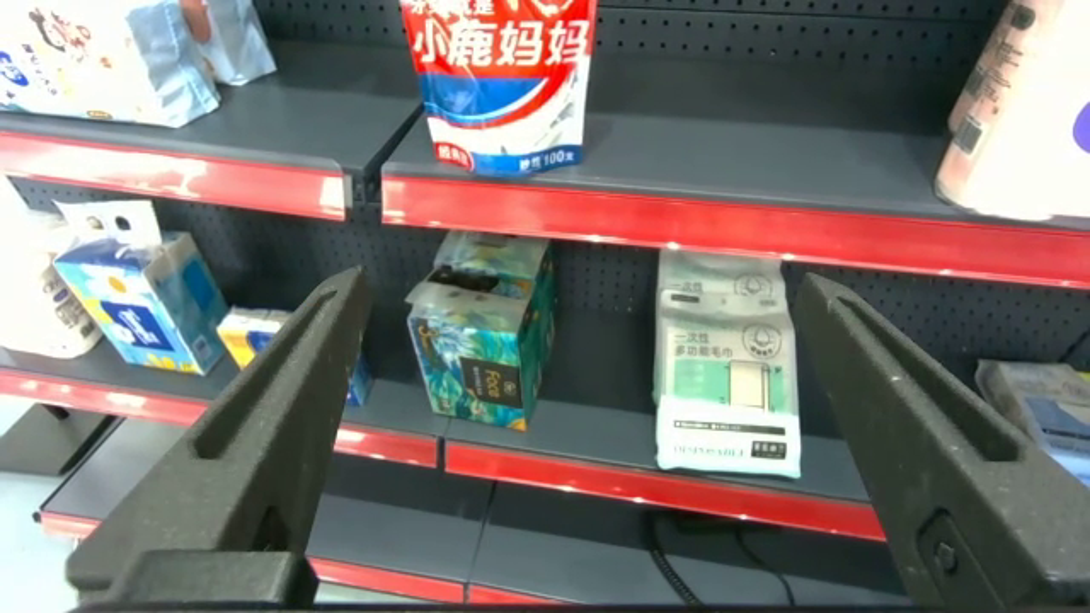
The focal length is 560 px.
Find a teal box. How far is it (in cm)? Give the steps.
Position in the image: (145, 290)
Edge pixels: (117, 240), (185, 371)
Span in pixels = √((185 − 117)² + (371 − 240)²) = 148 px
True span ≈ 19.3 cm
Distance from the camera = focal length × true span ÷ span in pixels = 560 × 19.3 ÷ 148 = 73.0 cm
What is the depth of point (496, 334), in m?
0.61
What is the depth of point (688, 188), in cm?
42.9
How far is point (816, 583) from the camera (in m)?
0.96
